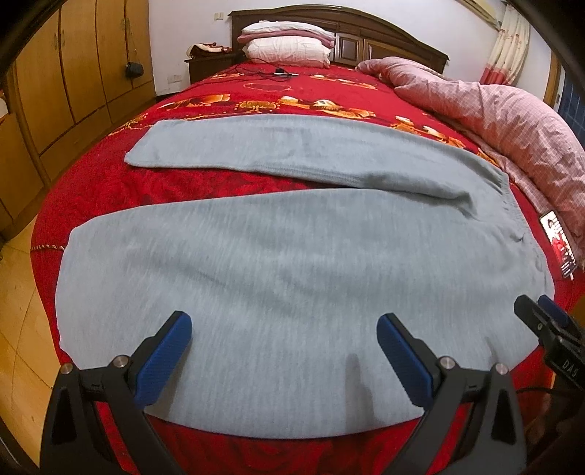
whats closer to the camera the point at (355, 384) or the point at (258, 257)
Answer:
The point at (355, 384).
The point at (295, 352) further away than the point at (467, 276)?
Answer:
Nope.
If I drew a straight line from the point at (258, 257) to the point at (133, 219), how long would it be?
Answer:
117mm.
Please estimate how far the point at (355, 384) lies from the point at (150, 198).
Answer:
223mm.
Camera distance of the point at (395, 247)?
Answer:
165mm.
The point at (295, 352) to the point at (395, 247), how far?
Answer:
113mm.
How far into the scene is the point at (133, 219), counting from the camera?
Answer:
161mm.
